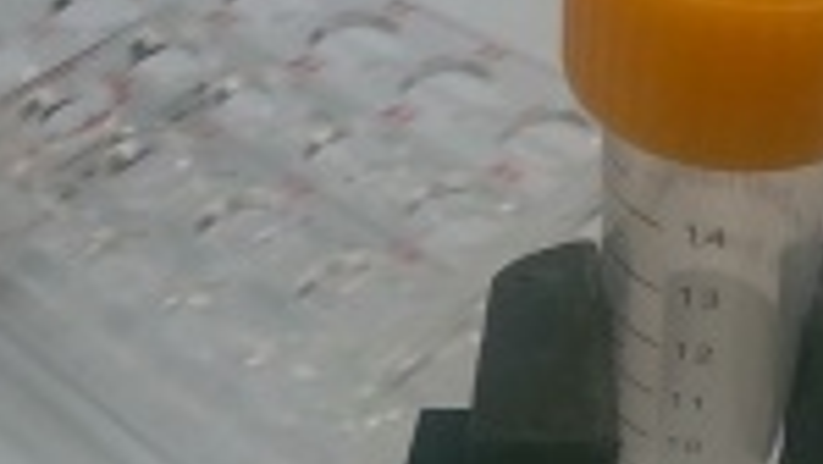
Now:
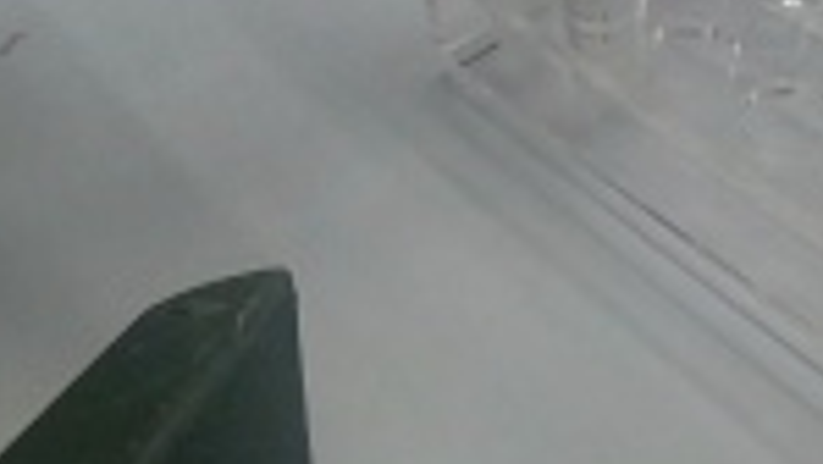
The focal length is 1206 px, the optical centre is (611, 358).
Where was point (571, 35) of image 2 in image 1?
[29, 249]
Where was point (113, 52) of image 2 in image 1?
out of view
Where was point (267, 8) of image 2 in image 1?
out of view
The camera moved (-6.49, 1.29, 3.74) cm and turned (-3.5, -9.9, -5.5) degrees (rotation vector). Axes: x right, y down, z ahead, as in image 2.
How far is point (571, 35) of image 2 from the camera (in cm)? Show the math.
Same point in image 1: (29, 249)
Lens distortion: small
Corrected for the turn = (29, 249) rotated by (3.5, 9.9, 5.5) degrees = (280, 141)
Shift in x = 280 - 571 = -291 px
Pixels from centre = 280 - 611 = -331 px
Depth = (focal length × move right - pixels from centre × move ahead) / shift = (1206 × (-6.49) - (-331) × 3.74) / (-291) = (-7826.94 - (-1237.94)) / (-291) = -6589 / (-291) = 22.6 cm
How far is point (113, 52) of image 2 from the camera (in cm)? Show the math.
Same point in image 1: out of view, so can't triangulate
Depth ≈ 27.7 cm
